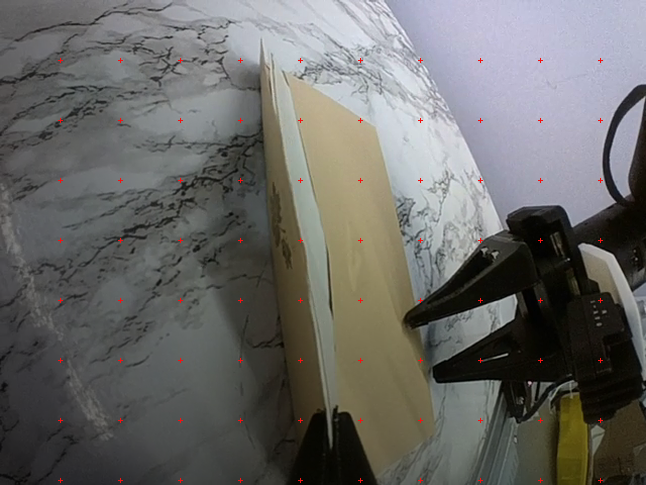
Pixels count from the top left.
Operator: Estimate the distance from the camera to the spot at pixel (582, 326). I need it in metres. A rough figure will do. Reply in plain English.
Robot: About 0.10 m from the camera.
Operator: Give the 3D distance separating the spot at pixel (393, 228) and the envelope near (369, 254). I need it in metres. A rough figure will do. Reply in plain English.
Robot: I get 0.04 m.
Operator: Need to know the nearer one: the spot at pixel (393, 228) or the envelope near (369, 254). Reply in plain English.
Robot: I'd say the envelope near (369, 254).
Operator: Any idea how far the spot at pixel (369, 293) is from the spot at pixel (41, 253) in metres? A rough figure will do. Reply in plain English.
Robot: They're about 0.15 m apart.
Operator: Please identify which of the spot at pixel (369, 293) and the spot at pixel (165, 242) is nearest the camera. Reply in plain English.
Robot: Going with the spot at pixel (165, 242).
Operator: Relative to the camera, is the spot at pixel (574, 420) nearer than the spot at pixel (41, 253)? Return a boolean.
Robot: False
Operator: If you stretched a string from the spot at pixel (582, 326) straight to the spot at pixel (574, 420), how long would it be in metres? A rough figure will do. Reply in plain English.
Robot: It's about 0.68 m.
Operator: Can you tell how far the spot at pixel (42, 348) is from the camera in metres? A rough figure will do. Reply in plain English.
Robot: Maybe 0.07 m.
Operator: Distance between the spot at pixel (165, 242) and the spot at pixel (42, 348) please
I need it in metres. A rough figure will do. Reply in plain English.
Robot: Estimated: 0.05 m.
